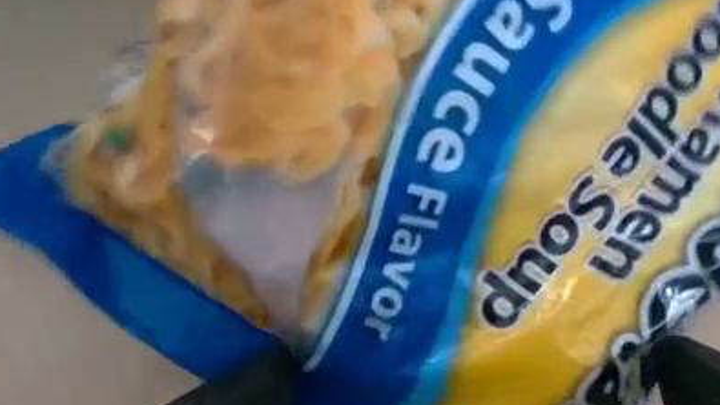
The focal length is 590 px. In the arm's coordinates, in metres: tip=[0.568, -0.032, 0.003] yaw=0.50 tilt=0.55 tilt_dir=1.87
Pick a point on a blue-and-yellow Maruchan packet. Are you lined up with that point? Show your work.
Blue-and-yellow Maruchan packet: at (564, 259)
Where the gripper would land: (473, 379)
Gap right in the image: about 0.008 m
Gap up in the image: about 0.017 m
Image right, in the arm's axes = (cos(yaw), sin(yaw)) = (cos(0.50), sin(0.50)) = (0.878, 0.479)
Image up, in the arm's axes = (-sin(yaw), cos(yaw)) = (-0.479, 0.878)
Move = gap right * image right + gap up * image up = 0.008 * (0.878, 0.479) + 0.017 * (-0.479, 0.878) = (-0.001, 0.019) m
New position = tip + move = (0.568, -0.032) + (-0.001, 0.019) = (0.567, -0.013) m
Length of the move = sqrt((-0.001)^2 + 0.019^2) = 0.019 m
Lined up (within 0.02 m)? 0.019 < 0.02, so yes
